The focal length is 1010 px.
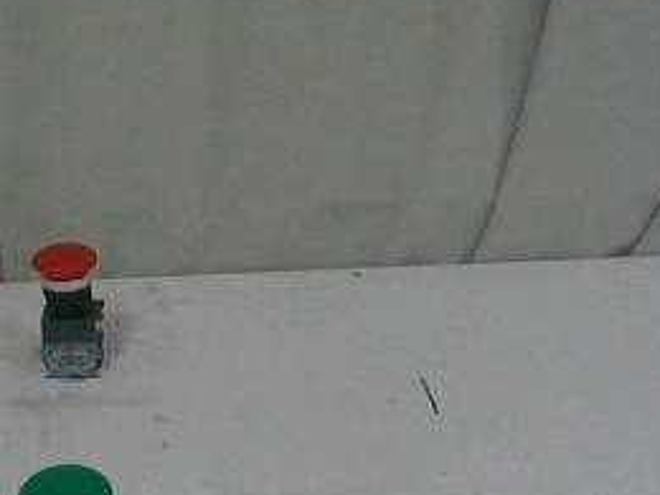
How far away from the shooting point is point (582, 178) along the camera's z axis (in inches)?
29.75

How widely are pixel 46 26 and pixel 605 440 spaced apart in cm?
41.5

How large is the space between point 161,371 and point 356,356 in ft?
0.418

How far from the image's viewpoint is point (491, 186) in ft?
2.465

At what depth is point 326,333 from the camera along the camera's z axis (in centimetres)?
68.5

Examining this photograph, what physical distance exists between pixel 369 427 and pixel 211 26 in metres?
0.268

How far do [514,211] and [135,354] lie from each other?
0.296m

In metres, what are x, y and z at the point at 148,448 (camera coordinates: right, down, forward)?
(-0.103, 0.114, 0.564)

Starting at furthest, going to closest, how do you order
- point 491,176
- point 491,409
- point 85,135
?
point 491,176
point 85,135
point 491,409

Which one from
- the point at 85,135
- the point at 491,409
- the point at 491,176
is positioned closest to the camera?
the point at 491,409

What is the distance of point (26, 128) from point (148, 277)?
0.485ft

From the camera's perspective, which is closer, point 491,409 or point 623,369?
point 491,409

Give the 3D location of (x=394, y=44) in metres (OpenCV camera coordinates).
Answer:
(0.038, -0.129, 0.676)

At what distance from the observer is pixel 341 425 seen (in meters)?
0.596

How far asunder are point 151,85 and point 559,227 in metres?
0.321

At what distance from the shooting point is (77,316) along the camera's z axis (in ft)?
1.991

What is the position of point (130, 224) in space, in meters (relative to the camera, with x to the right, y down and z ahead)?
(-0.143, -0.016, 0.715)

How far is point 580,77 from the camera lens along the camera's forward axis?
0.706 m

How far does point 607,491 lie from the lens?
562 mm

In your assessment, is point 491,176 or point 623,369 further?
point 491,176

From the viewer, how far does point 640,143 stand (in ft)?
2.450

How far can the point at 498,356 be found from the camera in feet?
2.220
